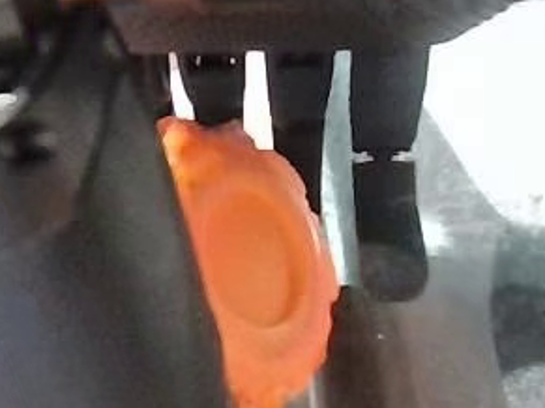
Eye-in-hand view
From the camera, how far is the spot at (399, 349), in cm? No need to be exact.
12 cm.

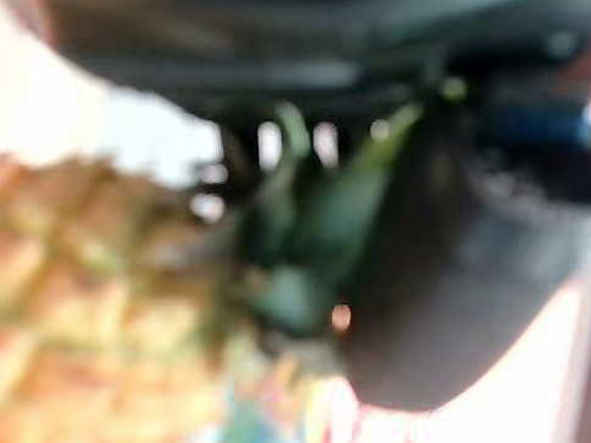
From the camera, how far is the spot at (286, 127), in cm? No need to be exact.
8 cm.

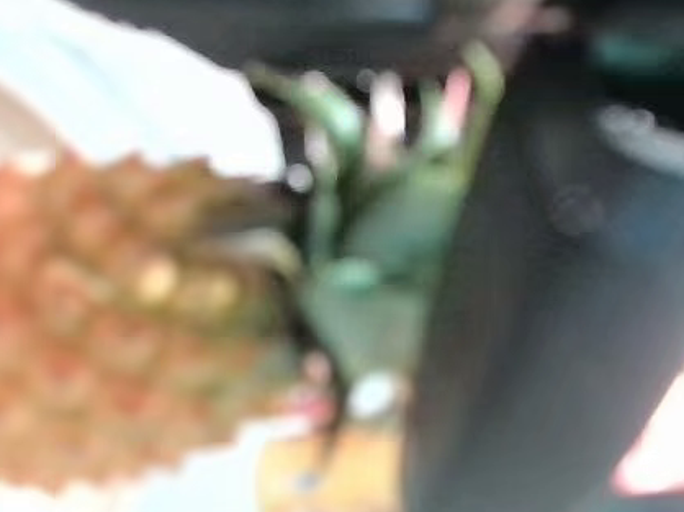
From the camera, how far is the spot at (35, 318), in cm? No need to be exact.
11 cm.

